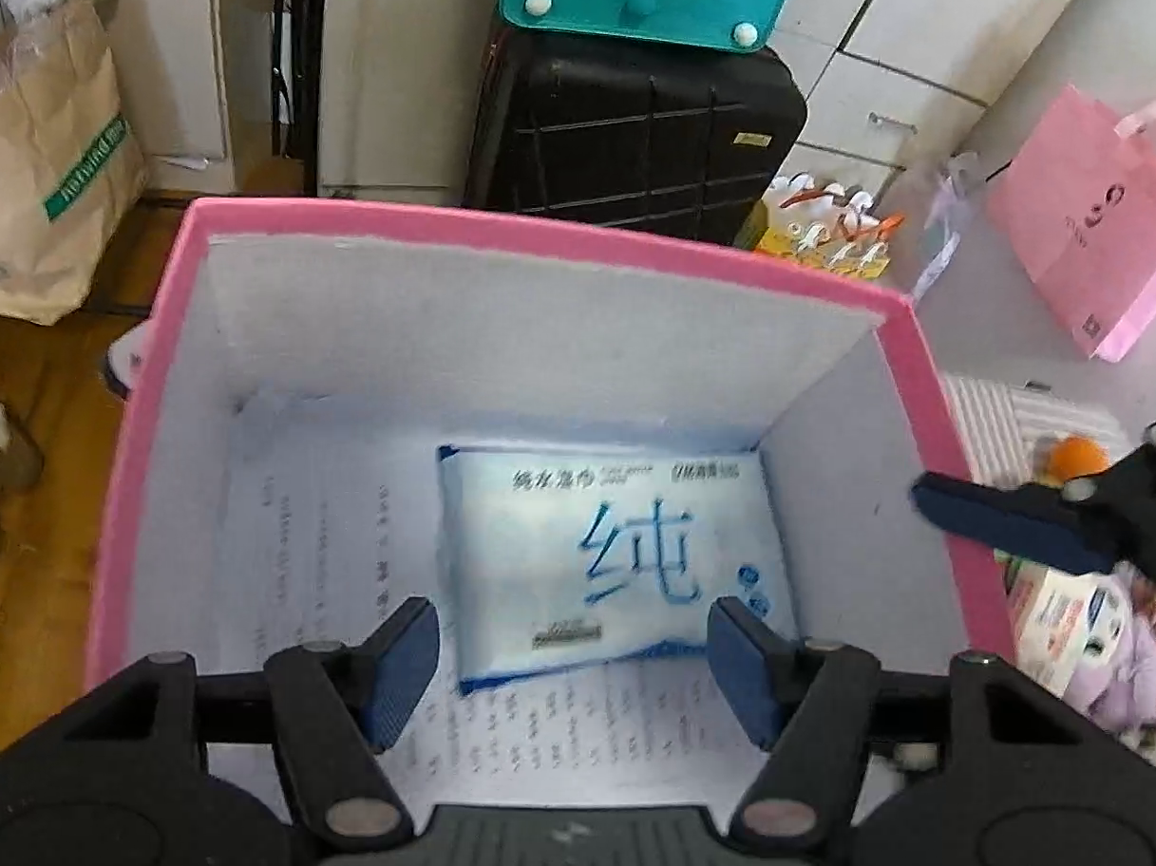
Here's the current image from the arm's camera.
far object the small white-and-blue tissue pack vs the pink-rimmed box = small white-and-blue tissue pack
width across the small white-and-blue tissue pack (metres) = 0.072
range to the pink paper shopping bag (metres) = 0.700
